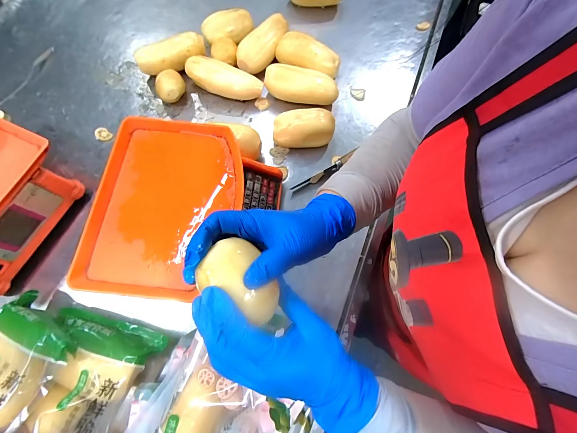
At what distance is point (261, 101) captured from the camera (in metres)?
0.622

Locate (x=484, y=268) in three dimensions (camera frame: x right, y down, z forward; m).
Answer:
(0.139, 0.037, 0.191)

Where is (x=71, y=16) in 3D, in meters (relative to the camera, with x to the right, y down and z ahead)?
(-0.582, -0.535, 0.723)

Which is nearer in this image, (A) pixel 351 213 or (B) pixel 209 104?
(A) pixel 351 213

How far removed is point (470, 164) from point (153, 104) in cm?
65.3

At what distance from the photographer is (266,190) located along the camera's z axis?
20.11 inches

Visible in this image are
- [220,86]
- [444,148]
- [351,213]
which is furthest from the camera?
[220,86]

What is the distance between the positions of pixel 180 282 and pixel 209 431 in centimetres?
19.9

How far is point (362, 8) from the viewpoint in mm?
739

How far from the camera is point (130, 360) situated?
0.416m

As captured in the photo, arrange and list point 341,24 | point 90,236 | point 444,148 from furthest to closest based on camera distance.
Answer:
point 341,24, point 90,236, point 444,148

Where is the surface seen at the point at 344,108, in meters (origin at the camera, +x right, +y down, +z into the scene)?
(0.132, -0.251, 0.630)

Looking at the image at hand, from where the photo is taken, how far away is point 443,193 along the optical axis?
0.221 meters

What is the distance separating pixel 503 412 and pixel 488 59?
0.250 m

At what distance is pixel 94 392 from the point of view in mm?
383

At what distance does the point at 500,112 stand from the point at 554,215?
0.256ft

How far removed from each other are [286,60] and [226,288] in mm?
564

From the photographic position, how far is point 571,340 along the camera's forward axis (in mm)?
154

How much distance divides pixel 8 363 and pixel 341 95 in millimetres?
755

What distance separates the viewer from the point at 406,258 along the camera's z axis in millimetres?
256

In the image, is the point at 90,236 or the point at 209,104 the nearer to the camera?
the point at 90,236

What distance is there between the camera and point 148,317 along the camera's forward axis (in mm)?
535

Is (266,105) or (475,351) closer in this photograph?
(475,351)
